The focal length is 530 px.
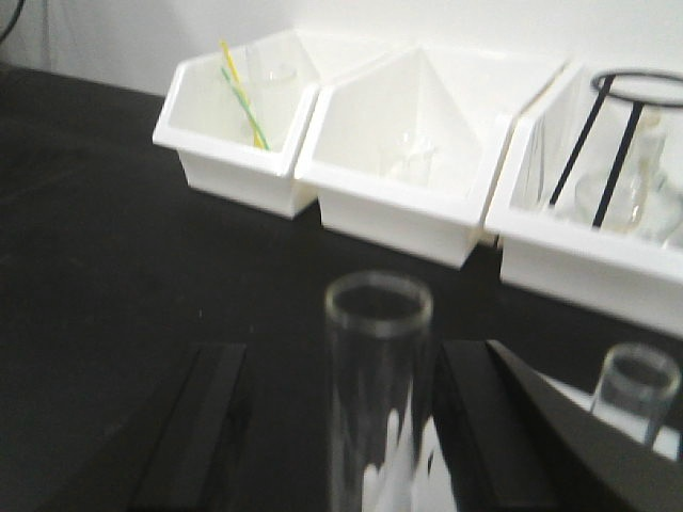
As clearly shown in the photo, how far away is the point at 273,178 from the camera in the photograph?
45.9cm

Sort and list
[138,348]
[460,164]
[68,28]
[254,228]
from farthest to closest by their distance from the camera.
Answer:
1. [68,28]
2. [460,164]
3. [254,228]
4. [138,348]

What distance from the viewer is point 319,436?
281 millimetres

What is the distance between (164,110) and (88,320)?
22.1 cm

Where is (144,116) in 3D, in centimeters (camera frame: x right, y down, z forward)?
(-26.5, -16.6, 72.1)

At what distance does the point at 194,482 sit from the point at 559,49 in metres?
0.526

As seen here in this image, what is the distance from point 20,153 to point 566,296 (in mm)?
600

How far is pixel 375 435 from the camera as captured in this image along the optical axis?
5.24 inches

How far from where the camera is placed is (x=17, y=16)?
0.873 meters

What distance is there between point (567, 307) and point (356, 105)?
23.8 cm

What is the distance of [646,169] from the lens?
0.387m

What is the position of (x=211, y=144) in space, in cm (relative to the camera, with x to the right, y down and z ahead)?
(-11.3, -8.4, 46.7)

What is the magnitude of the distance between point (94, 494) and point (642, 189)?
1.358 ft

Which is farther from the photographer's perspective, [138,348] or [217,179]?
[217,179]

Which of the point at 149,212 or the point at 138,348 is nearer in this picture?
the point at 138,348

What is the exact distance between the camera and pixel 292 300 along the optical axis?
14.90 inches

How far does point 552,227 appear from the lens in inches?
13.33

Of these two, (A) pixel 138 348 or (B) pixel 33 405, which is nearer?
(B) pixel 33 405

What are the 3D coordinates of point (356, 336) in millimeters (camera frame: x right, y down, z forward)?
(4, 22, 120)

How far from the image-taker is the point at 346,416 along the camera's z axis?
0.135 meters

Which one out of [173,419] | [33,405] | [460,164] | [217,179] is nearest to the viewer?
[173,419]

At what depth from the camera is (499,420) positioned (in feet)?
0.292

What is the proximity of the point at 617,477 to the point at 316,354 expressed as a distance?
0.894ft
